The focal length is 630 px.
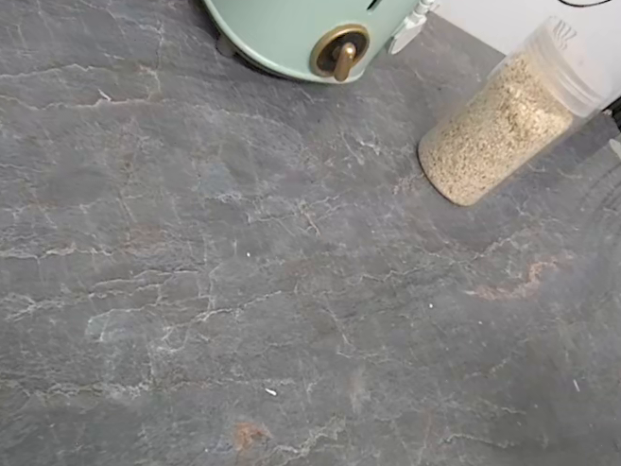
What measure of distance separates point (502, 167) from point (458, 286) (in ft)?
0.30

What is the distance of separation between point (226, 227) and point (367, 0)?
0.15 metres

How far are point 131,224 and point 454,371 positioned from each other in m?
0.21

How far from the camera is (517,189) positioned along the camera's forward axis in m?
0.58

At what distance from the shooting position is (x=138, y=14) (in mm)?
383

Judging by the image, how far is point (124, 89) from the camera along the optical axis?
0.34 m

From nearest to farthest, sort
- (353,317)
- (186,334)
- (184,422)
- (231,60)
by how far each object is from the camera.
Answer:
1. (184,422)
2. (186,334)
3. (353,317)
4. (231,60)

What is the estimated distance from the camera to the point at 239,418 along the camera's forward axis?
27.9cm

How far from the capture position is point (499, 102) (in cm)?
44.6

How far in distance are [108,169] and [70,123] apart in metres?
0.03

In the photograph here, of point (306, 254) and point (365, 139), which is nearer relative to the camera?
point (306, 254)

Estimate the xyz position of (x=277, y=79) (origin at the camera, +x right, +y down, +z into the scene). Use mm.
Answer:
(-24, -95, 436)

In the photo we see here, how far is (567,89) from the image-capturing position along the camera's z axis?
1.374 feet

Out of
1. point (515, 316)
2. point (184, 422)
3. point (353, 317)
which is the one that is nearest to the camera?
point (184, 422)

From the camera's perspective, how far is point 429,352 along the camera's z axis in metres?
0.39

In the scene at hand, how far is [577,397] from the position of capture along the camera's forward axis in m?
0.46

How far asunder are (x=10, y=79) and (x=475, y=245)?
0.33m

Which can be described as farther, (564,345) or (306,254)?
(564,345)

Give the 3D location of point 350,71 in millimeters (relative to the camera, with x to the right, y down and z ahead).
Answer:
(24, -95, 413)

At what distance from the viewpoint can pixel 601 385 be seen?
48.9 cm

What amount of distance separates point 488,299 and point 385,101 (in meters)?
0.17

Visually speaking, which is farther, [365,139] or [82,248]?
[365,139]

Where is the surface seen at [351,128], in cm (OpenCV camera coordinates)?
(2.7, -6.8, 46.0)
